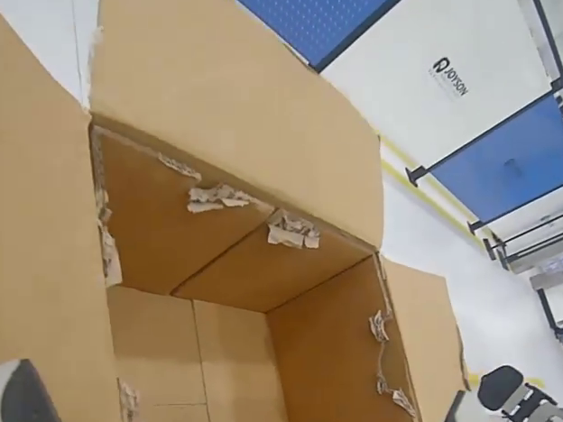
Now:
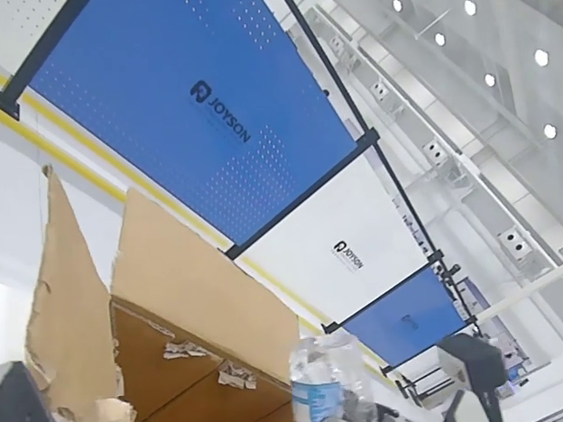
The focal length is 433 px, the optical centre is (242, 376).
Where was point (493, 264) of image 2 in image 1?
out of view
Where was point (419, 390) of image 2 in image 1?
[509, 251]
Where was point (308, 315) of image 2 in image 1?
[391, 156]
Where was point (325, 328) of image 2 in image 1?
[409, 174]
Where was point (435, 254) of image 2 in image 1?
[561, 79]
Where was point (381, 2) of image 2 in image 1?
out of view
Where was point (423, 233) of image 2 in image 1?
[551, 49]
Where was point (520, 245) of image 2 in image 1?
out of view
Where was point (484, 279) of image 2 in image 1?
out of view
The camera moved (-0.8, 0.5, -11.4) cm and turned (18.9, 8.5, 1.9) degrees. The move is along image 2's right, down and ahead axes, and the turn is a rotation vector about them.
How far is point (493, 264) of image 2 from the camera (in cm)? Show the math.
Match in image 1: out of view, so can't triangulate
Estimated depth ≈ 601.0 cm
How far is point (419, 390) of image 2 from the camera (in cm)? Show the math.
Match in image 1: (509, 251)
Lens distortion: small
With the camera's turn undone = (509, 251) rotated by (-18.9, -8.5, -1.9) degrees = (417, 394)
Disparity in y = 394 − 390 = 4 px, too small to triangulate
Estimated depth ≈ 537.2 cm
